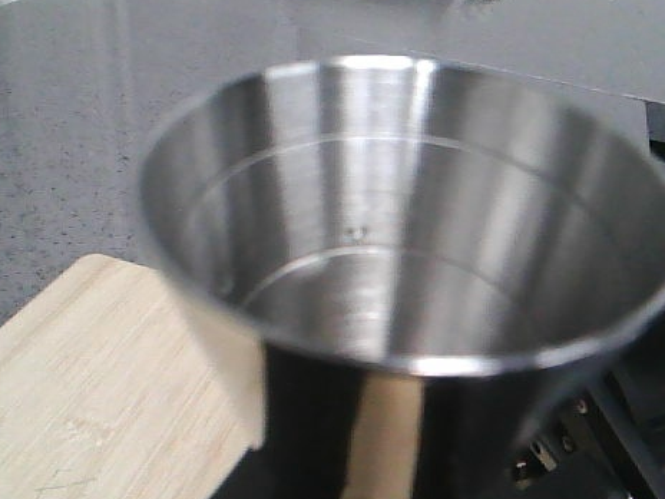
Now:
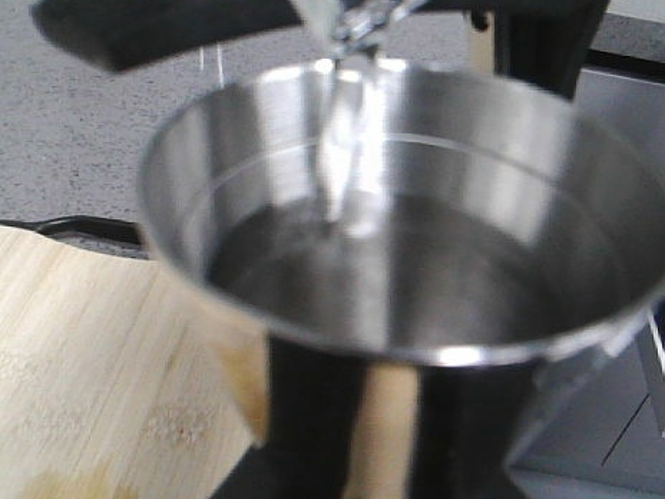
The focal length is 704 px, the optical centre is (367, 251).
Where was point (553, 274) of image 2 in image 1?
moved
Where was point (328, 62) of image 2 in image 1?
moved
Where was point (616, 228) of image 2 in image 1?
moved
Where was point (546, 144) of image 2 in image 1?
moved
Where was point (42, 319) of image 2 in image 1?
hidden
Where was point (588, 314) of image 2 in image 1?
on the gripper
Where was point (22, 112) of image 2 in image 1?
hidden
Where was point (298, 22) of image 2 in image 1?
moved
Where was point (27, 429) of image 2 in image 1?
hidden
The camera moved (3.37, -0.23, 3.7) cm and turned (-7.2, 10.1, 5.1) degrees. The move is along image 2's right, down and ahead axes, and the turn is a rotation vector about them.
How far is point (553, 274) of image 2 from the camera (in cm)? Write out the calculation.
Same point in image 1: it moved, so can't triangulate
Depth ~ 10.3 cm
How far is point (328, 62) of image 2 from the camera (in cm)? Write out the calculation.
Same point in image 1: it moved, so can't triangulate
Depth ~ 9.5 cm
